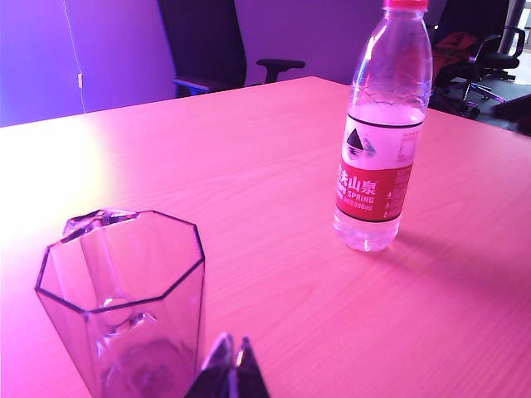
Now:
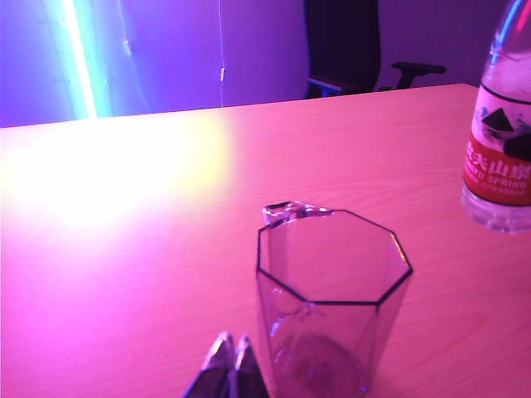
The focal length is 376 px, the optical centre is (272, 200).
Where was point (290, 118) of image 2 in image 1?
[144, 122]
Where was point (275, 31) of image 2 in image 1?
[134, 31]
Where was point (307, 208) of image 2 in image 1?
[114, 214]
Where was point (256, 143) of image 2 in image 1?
[104, 151]
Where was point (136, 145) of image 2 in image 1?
out of view
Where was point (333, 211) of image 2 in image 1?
[139, 214]
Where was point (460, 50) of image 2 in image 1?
[318, 46]
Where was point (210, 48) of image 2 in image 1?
[61, 51]
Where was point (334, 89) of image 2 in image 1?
[201, 89]
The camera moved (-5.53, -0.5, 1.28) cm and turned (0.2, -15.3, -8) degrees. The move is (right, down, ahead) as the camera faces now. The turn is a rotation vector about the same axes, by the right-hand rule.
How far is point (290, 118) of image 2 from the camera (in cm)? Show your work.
Same point in image 1: (144, 122)
Lens distortion: small
Without the rotation = (144, 122) rotated by (-0.2, 15.3, 8) degrees = (260, 118)
Parallax in x = 260 - 290 = -30 px
Pixels from centre = 260 - 272 = -12 px
Depth = (focal length × move right - pixels from centre × move ahead) / parallax = (376 × (-5.53) - (-12) × 1.28) / (-30) = (-2079.28 - (-15.36)) / (-30) = -2063.92 / (-30) = 68.8 cm
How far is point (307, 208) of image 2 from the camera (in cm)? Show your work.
Same point in image 1: (114, 214)
Lens distortion: small
Without the rotation = (114, 214) rotated by (-0.2, 15.3, 8) degrees = (222, 200)
Parallax in x = 222 - 307 = -85 px
Pixels from centre = 222 - 272 = -50 px
Depth = (focal length × move right - pixels from centre × move ahead) / parallax = (376 × (-5.53) - (-50) × 1.28) / (-85) = (-2079.28 - (-64)) / (-85) = -2015.28 / (-85) = 23.7 cm
